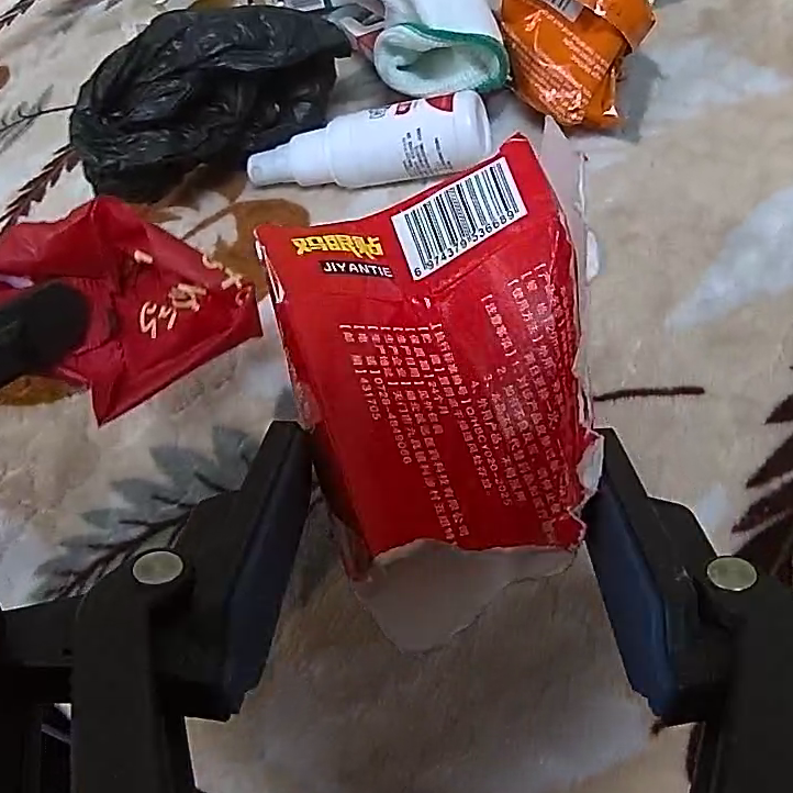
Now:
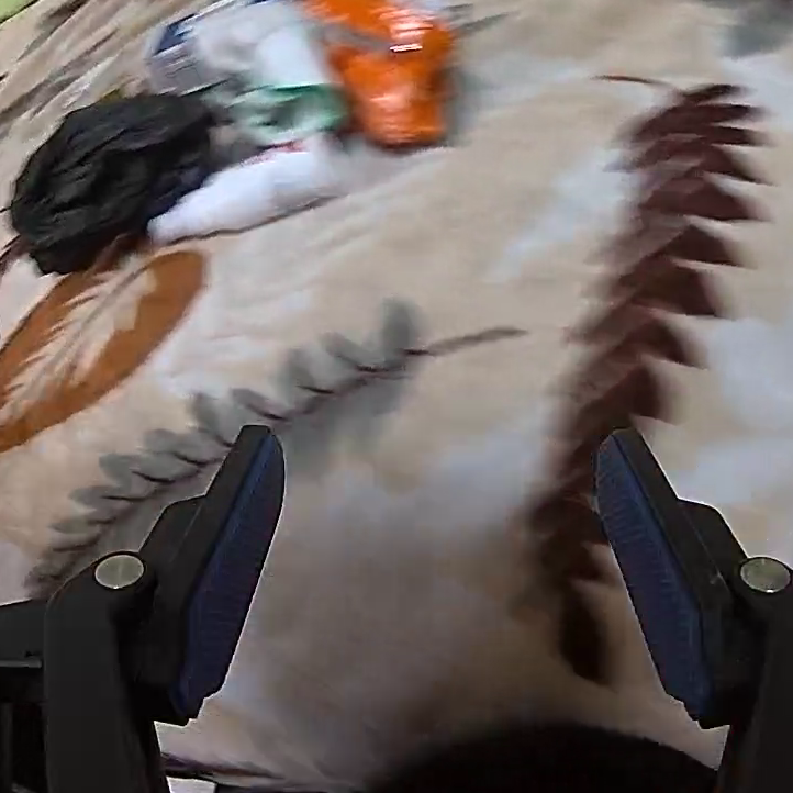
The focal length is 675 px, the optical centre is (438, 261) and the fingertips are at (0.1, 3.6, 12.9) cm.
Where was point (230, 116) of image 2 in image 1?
[354, 49]
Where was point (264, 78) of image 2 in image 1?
[411, 14]
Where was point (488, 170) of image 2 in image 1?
[671, 182]
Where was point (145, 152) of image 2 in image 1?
[253, 76]
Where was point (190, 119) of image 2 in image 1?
[315, 46]
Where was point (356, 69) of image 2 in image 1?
[534, 26]
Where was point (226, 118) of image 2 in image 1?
[352, 50]
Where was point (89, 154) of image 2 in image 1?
[183, 68]
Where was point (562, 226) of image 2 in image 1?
[756, 271]
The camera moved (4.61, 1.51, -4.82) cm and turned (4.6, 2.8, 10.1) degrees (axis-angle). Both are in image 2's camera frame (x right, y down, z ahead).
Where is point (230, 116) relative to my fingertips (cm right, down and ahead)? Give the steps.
Match in image 1: (354, 49)
Lens distortion: too large to triangulate
Depth by eye ≈ 33.8 cm
Right of the camera ≈ -11.0 cm
Down from the camera ≈ -7.6 cm
Offset = (right, down, depth) - fingertips = (-11.0, -7.6, 33.8) - (0.1, 3.6, 12.9) = (-11.1, -11.2, 20.9) cm
Is that point where the fingertips would close? no
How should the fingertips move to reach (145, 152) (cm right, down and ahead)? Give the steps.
Match in image 1: (253, 76)
Lens distortion: too large to triangulate
Depth by eye ≈ 30.2 cm
Right of the camera ≈ -14.2 cm
Down from the camera ≈ -5.3 cm
Offset = (right, down, depth) - fingertips = (-14.2, -5.3, 30.2) - (0.1, 3.6, 12.9) = (-14.3, -8.9, 17.3) cm
Is that point where the fingertips would close? no
